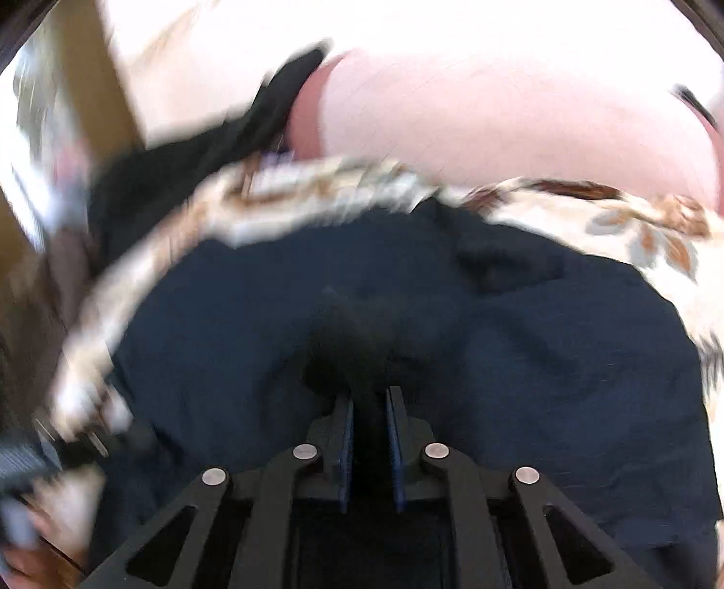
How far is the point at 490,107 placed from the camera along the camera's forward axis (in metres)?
0.287

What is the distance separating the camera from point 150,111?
77.4 centimetres

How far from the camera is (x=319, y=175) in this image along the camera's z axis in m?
0.370

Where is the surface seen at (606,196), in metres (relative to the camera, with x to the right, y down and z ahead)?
(0.289, -0.123, 0.253)

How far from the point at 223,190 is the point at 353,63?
27.2 cm

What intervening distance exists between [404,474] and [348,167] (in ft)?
1.213

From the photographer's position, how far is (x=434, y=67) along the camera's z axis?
0.302 metres

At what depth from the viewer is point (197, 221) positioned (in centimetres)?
38.5

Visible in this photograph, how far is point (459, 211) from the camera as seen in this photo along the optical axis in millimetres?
247

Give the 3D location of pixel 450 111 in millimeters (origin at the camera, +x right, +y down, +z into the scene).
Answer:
(108, -229, 311)

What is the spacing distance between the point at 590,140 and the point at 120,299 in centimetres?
62.1

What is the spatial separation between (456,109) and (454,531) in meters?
0.394

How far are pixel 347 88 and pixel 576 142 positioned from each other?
0.311 meters

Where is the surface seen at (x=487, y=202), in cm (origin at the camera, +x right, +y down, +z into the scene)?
(14.3, -10.7, 31.1)

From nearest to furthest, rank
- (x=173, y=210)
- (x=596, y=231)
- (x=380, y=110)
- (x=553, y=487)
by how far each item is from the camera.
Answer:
(x=553, y=487) < (x=596, y=231) < (x=380, y=110) < (x=173, y=210)

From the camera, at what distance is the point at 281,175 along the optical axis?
1.238 feet

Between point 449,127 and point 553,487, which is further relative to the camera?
point 449,127

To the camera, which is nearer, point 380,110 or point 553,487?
point 553,487

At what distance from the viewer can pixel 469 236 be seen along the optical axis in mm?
218

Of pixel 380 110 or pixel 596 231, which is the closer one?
pixel 596 231

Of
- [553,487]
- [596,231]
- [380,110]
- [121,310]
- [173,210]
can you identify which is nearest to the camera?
[553,487]

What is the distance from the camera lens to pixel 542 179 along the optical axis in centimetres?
29.5
